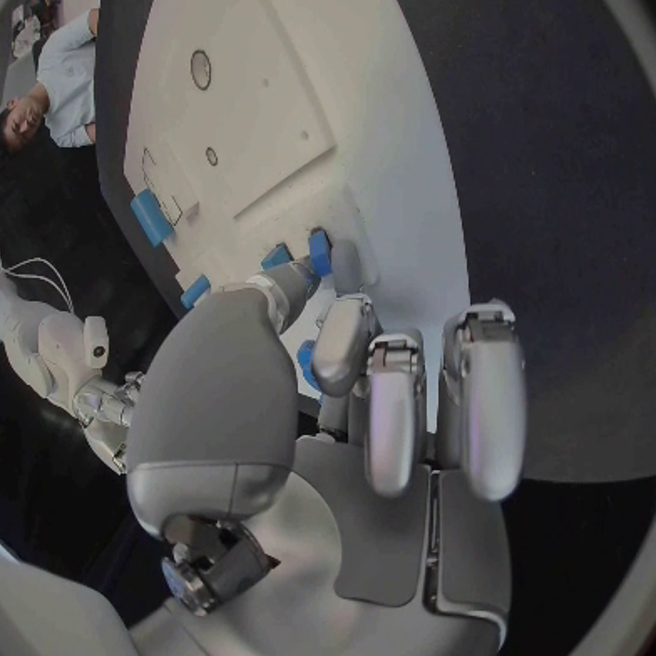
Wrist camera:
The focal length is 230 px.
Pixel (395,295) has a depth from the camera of 14 cm.
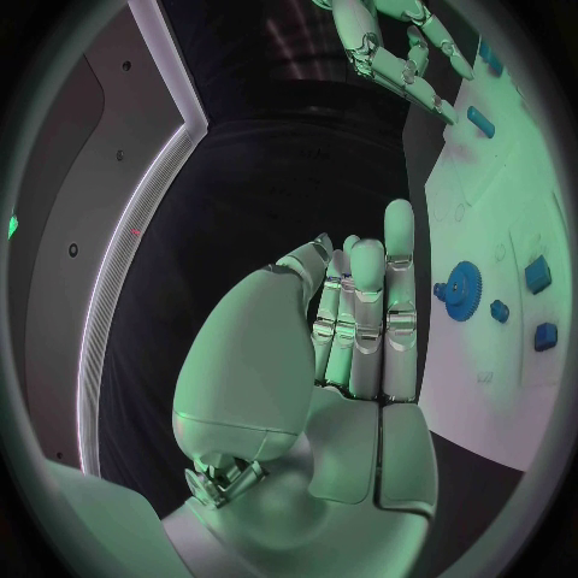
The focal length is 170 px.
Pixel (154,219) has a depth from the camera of 111 cm.
